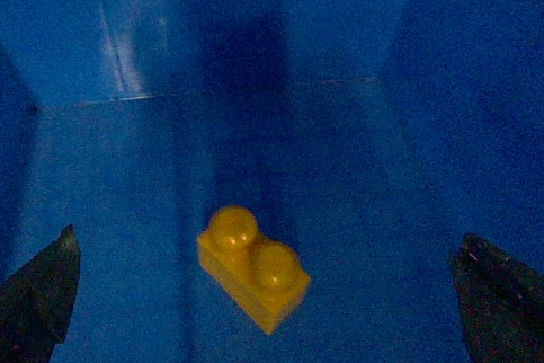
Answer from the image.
By how much, and which way, is the deep blue bin off to the side of the gripper, in cm? Return JSON. Use signs: + is right.
=> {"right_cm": -7}
What's the z-distance of the yellow block from the camera, in cm? Return JSON.
=> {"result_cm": 24}
Determine the axial distance between the fingertips and the deep blue bin. Measure in cm. Return JSON.
=> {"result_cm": 27}
